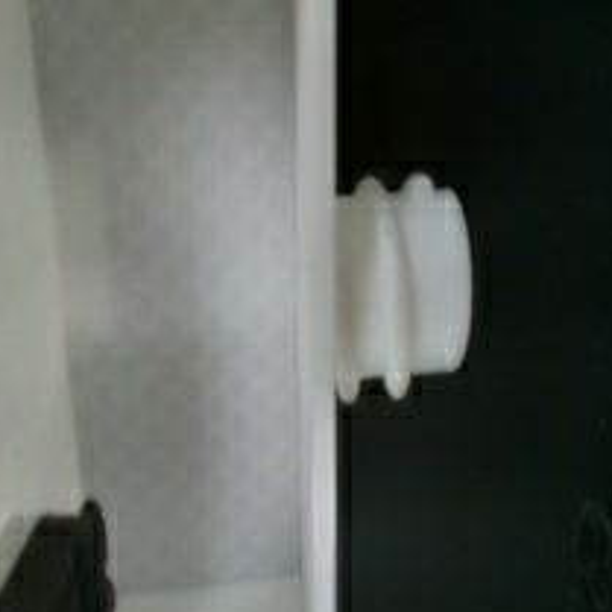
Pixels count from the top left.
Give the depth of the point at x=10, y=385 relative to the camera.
About 0.080 m
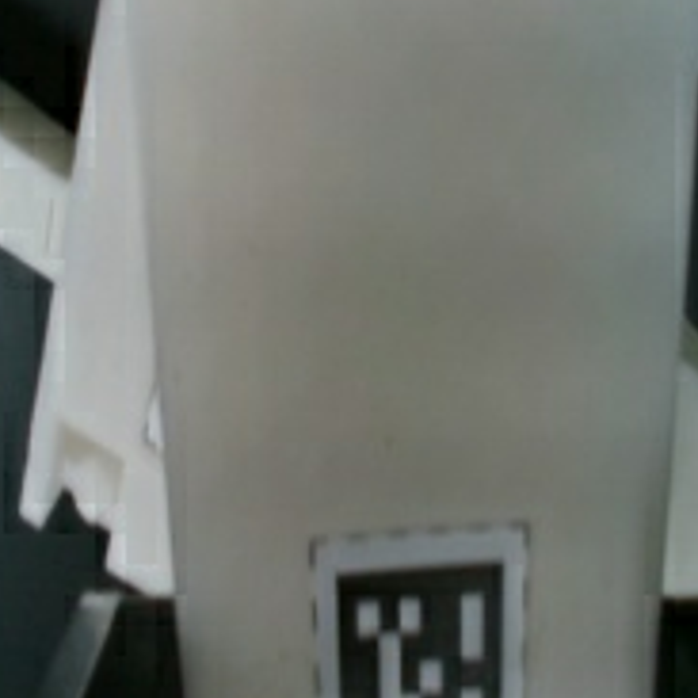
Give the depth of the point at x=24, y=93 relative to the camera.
About 0.228 m
